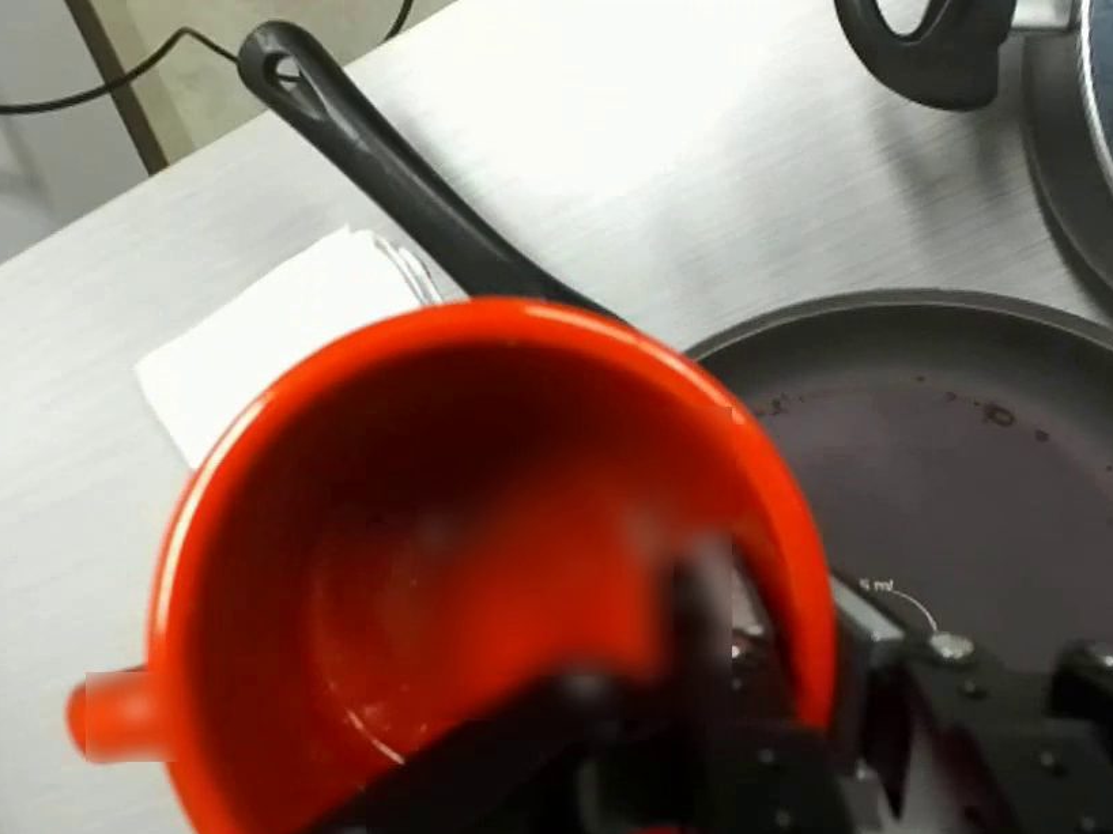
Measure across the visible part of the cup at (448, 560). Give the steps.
Physical span ≈ 9.5 cm
Edges: (147, 635), (789, 477)
Span in the image = √((789 − 147)² + (635 − 477)²) = 661 px
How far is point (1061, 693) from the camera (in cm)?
12.0
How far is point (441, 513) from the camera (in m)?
0.205
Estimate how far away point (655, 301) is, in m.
0.441
